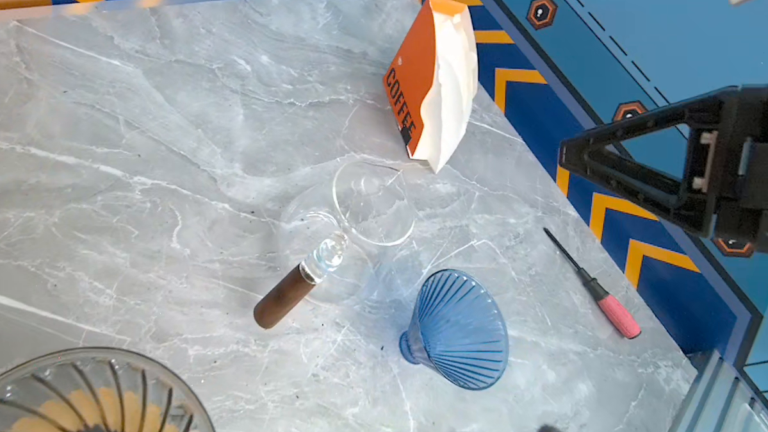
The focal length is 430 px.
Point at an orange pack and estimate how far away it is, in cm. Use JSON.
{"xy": [436, 84], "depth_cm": 49.6}
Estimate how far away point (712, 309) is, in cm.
61.0
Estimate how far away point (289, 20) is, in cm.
58.7
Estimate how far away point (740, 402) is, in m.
0.587
